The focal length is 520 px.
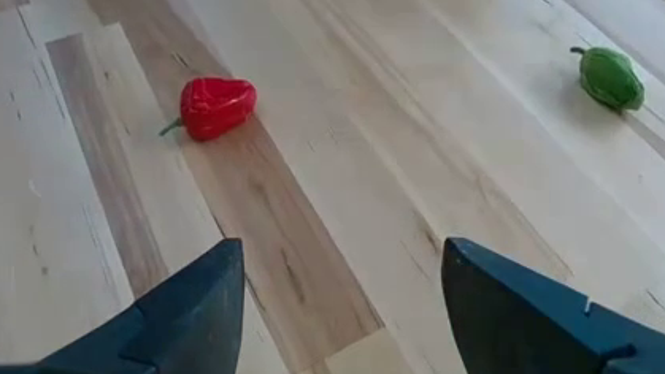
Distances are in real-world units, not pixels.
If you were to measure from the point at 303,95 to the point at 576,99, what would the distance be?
6.04 inches

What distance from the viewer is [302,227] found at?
0.24 m

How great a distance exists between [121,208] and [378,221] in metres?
0.12

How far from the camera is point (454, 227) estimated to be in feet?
0.80

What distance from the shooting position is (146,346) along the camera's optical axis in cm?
6.1

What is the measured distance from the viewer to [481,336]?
0.296 ft

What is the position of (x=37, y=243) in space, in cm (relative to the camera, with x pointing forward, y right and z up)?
(21.9, -13.0, -2.5)

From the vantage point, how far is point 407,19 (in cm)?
32.0

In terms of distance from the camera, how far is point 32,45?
0.28 meters

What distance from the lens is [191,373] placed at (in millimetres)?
67

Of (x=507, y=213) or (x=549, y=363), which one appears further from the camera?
(x=507, y=213)

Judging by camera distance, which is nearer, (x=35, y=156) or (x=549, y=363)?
(x=549, y=363)

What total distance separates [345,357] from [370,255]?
0.05 metres

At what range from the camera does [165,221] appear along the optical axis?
0.23 metres

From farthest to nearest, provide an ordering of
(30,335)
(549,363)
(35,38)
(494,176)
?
(35,38) → (494,176) → (30,335) → (549,363)

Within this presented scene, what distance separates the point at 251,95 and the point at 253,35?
0.06 meters

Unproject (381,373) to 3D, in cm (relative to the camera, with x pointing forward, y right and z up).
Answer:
(20.4, 1.9, -7.3)

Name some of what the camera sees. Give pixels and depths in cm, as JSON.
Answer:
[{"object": "red pepper", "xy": [216, 106], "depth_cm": 24.8}]
